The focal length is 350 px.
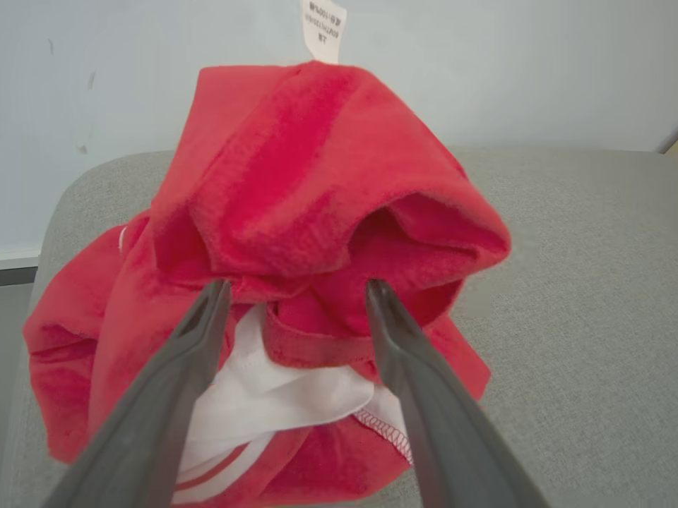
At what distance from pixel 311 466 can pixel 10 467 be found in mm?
149

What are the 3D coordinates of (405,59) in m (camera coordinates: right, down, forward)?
(0.085, -0.249, 0.466)

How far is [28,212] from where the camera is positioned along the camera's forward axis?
46.0cm

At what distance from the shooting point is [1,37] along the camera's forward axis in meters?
0.323

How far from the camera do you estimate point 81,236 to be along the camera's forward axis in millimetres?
226

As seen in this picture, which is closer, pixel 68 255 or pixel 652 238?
pixel 68 255

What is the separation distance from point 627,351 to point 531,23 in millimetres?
442

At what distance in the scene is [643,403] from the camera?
0.199 m

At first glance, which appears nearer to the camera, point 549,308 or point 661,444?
point 661,444

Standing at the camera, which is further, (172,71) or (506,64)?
(506,64)

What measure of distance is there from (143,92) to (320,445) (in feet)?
1.458

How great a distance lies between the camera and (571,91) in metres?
0.570

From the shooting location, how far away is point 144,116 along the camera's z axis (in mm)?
422

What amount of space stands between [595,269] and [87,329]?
34.1cm

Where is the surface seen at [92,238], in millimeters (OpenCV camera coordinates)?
(-168, -12, 222)

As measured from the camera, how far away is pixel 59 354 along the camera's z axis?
0.424 feet

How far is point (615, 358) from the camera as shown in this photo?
0.725 feet
